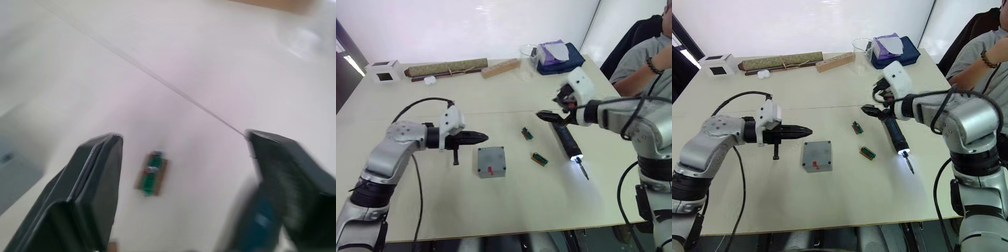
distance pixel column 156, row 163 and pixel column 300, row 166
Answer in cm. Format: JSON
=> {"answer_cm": 16.5}
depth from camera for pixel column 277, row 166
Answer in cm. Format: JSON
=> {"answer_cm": 7.4}
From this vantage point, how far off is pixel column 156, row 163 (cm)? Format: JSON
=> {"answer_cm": 21.7}
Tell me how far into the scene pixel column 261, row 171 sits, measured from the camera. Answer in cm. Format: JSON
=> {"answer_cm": 9.0}
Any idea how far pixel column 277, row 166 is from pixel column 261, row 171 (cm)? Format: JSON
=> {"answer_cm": 1.6}
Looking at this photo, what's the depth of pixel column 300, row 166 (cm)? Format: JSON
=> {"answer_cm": 6.3}
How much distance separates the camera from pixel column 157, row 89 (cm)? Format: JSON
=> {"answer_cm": 27.8}
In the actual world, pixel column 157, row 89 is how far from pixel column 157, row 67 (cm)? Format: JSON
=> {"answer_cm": 4.0}
